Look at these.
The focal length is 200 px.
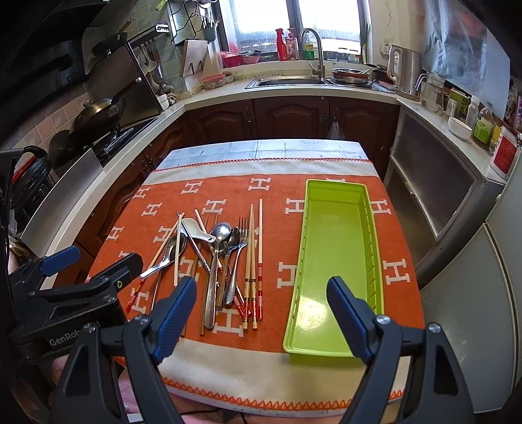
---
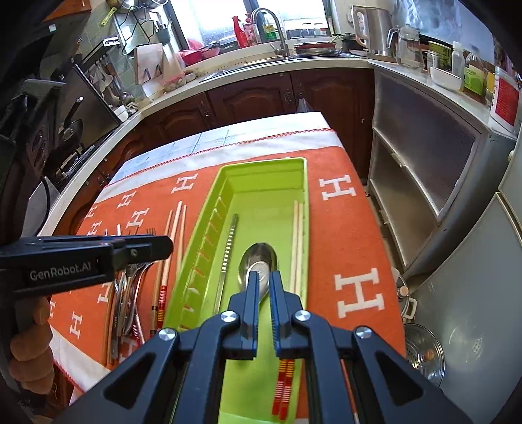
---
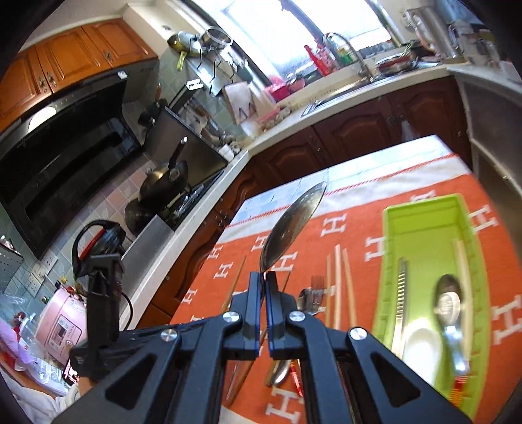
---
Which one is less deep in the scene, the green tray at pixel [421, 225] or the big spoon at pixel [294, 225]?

Pretty sure it's the big spoon.

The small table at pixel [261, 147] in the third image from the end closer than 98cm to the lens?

Yes.

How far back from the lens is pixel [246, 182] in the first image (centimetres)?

Maybe 45.6cm.

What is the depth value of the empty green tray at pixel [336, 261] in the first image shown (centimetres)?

Somewhere near 29.8cm.

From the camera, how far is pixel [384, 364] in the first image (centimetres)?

Its depth is about 5.0cm.

